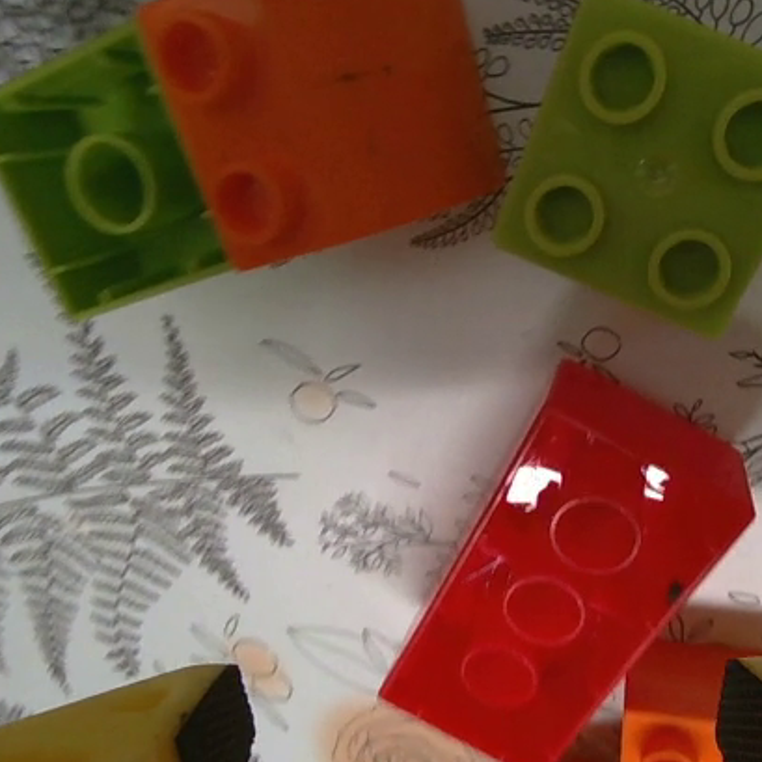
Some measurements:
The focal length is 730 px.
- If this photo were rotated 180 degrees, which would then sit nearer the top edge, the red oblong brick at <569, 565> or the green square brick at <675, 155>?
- the red oblong brick
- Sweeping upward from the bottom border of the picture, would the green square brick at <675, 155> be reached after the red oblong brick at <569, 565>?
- yes
